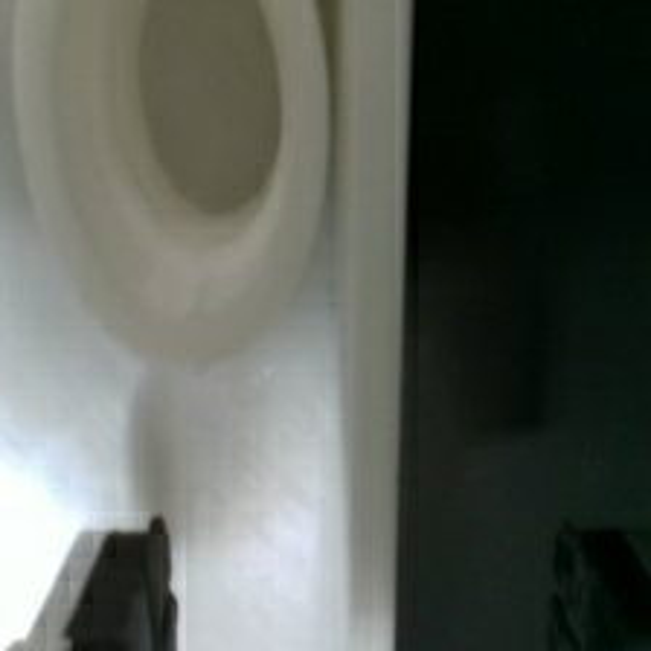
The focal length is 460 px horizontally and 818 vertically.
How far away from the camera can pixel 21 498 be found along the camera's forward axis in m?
0.091

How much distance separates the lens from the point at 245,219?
80 millimetres

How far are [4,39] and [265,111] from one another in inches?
1.64

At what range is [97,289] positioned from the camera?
0.078 m

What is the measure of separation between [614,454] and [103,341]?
10.8 cm

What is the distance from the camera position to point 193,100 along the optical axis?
7.9cm

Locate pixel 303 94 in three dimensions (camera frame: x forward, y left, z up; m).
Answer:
(0.075, 0.004, 0.021)

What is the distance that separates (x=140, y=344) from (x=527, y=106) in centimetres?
7.4

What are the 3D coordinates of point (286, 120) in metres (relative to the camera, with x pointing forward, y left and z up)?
(0.076, 0.007, 0.019)

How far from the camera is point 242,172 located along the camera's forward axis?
82mm

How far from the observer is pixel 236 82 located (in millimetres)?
79

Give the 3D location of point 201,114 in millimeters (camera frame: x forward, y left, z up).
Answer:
(79, 22, 20)

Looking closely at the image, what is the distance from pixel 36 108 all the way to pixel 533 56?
0.084 metres

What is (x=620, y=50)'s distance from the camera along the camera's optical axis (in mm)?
85

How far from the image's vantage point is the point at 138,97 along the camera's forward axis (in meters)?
0.077

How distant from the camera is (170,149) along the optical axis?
3.15 inches

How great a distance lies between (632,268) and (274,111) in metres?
0.074
